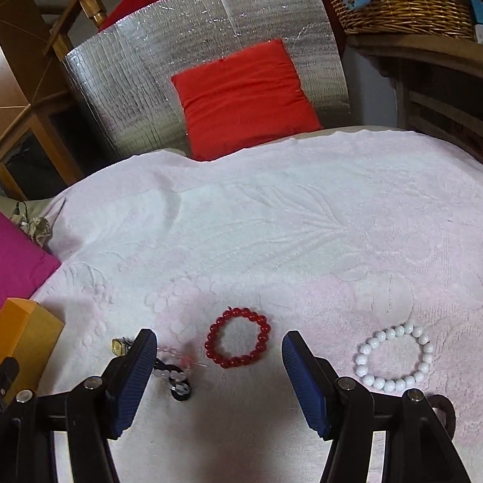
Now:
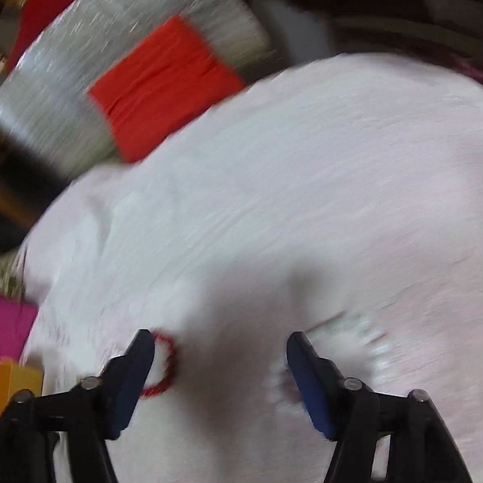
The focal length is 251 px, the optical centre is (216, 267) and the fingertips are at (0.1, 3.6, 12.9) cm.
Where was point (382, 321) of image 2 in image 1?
[429, 334]
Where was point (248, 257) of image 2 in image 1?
[340, 270]
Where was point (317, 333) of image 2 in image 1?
[385, 333]
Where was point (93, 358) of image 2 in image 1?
[150, 321]
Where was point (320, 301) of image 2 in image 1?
[390, 313]
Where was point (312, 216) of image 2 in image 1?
[387, 254]
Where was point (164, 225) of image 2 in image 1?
[249, 225]
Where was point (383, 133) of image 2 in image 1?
[439, 211]
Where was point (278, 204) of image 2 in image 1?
[362, 239]
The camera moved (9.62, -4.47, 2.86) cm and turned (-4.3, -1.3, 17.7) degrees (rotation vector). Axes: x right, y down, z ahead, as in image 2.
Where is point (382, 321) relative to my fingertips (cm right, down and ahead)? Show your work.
Match in image 1: (429, 334)
Lens distortion: too large to triangulate
Depth ≈ 12.3 cm
Right of the camera ≈ 9.9 cm
Down from the camera ≈ 3.2 cm
From the fingertips = (right, down, depth) − fingertips = (9.9, 3.2, 12.3) − (0.1, 3.6, 12.9) = (9.8, -0.4, -0.6) cm
Between the fingers? no
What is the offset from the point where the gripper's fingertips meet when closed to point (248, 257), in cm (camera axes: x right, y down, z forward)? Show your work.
Match in image 1: (340, 270)
Lens distortion: too large to triangulate
Depth ≈ 19.7 cm
Right of the camera = (x − centre x) × depth / focal length = (248 − 216) × 19.7 / 251 = 2.5 cm
Down from the camera = (y − centre y) × depth / focal length = (257 − 267) × 19.7 / 251 = -0.8 cm
From the fingertips = (right, down, depth) − fingertips = (2.5, -0.8, 19.7) − (0.1, 3.6, 12.9) = (2.4, -4.4, 6.8) cm
Between the fingers? no
